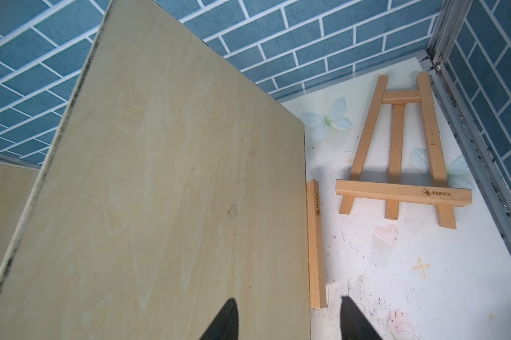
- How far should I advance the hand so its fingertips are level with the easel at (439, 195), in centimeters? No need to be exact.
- 21cm
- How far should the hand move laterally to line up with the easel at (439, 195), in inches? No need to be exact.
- 9in to the right
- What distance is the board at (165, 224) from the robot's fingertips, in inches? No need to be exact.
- 5in
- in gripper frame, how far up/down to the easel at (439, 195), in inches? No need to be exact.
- 2in down
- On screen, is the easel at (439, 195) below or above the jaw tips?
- above
